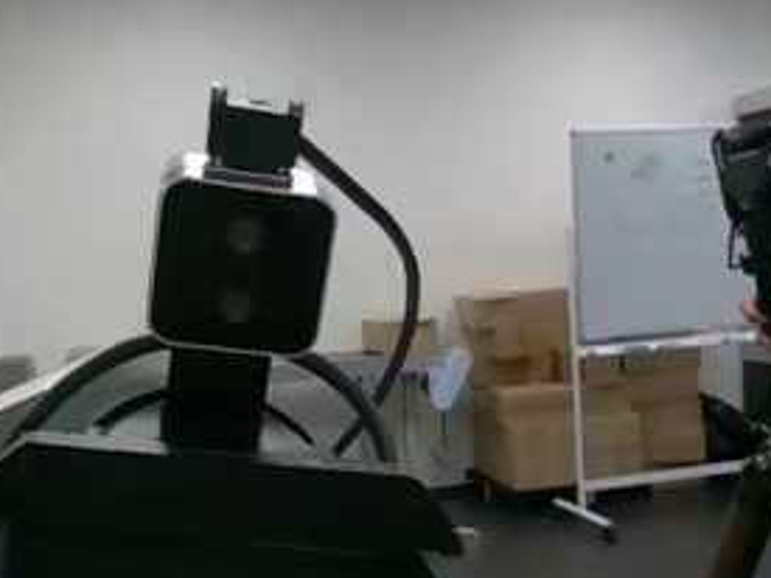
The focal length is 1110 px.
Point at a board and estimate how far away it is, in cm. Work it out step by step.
Location: (651, 231)
Opposite edges: (652, 126), (663, 333)
Span in pixels = √((663 − 652)² + (333 − 126)²) = 207 px
Real span ≈ 89.4 cm
Depth = focal length × real span / span in pixels = 1110 × 89.4 / 207 = 479.4 cm
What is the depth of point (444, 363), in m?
5.003
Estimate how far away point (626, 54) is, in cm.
545.5
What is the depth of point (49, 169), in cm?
486.0
